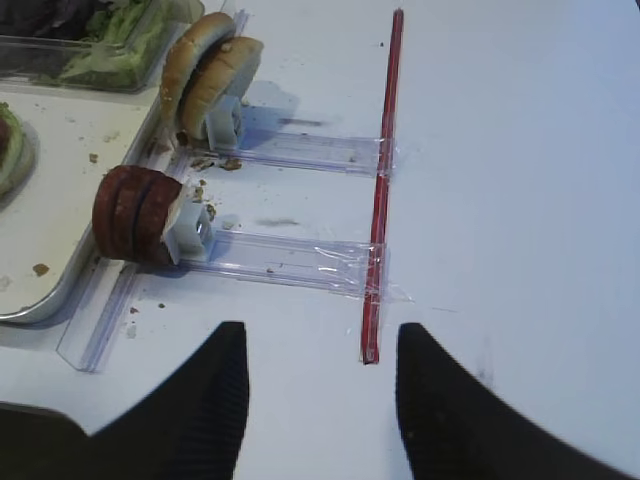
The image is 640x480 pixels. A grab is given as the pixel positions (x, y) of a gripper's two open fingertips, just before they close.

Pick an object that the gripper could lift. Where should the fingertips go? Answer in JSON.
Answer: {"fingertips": [[78, 253], [217, 199]]}

